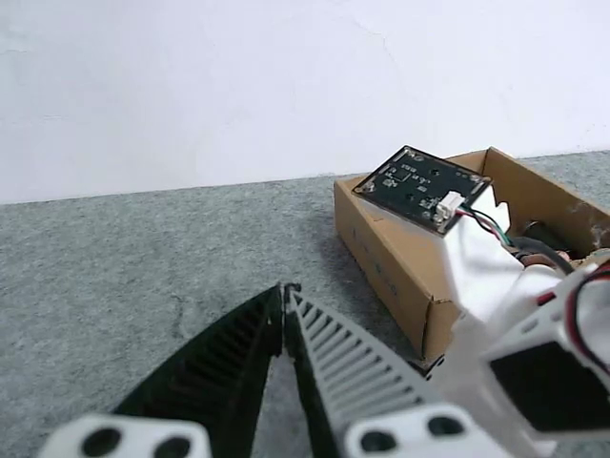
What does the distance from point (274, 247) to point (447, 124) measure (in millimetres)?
232

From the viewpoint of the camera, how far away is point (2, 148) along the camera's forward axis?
0.441 meters

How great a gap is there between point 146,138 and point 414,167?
1.155ft

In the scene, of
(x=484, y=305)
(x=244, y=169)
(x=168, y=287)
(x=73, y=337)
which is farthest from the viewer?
(x=244, y=169)

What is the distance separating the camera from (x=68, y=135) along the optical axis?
0.438m

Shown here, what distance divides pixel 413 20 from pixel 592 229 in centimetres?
23.9

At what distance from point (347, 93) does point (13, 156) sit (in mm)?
349

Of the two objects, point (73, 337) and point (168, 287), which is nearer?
point (73, 337)

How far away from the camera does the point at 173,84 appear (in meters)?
0.418

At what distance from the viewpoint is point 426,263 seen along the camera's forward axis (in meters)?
0.330

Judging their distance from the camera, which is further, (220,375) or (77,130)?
(77,130)

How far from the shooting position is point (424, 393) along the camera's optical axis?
0.279ft

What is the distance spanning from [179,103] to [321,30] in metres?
0.154

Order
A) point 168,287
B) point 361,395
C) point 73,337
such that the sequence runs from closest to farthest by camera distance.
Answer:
1. point 361,395
2. point 73,337
3. point 168,287

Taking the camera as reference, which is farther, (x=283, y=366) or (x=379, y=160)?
(x=379, y=160)

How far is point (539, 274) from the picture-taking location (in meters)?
0.163

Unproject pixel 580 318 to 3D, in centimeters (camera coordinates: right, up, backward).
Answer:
(7.4, -2.4, -11.5)

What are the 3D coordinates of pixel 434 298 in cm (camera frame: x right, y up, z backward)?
(6.8, -3.7, -23.0)

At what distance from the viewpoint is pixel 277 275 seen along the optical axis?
1.102 ft

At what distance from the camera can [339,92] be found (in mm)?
429

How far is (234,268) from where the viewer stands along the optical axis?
0.347 meters

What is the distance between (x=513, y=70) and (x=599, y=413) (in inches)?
15.57

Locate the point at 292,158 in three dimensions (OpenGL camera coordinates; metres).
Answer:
(-0.015, 0.076, -0.464)
